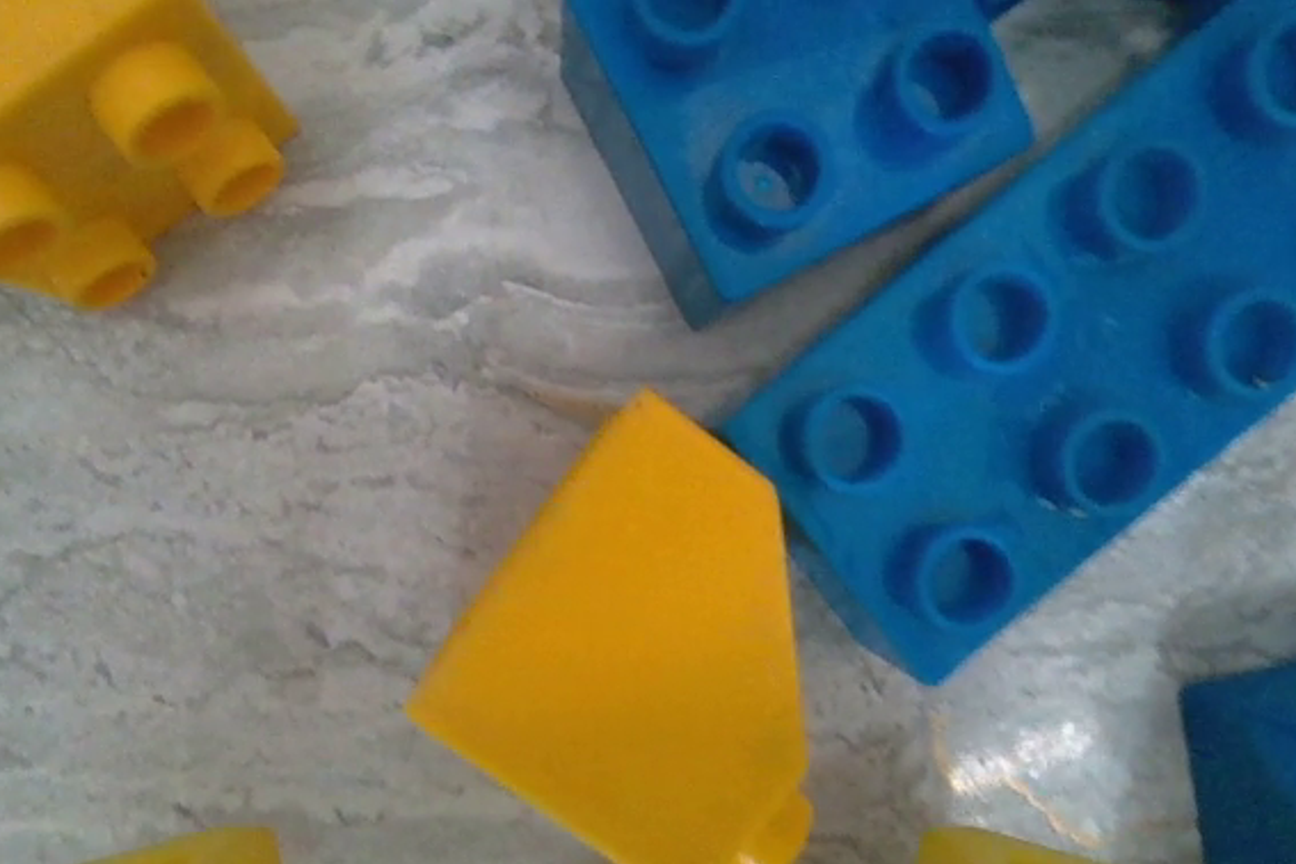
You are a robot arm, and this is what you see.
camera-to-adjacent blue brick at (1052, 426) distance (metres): 0.079
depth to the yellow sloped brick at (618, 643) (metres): 0.069
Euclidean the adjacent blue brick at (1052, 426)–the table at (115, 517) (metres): 0.095
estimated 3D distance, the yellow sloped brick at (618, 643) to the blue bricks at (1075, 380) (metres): 0.047
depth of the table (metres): 0.098
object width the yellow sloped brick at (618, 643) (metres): 0.028
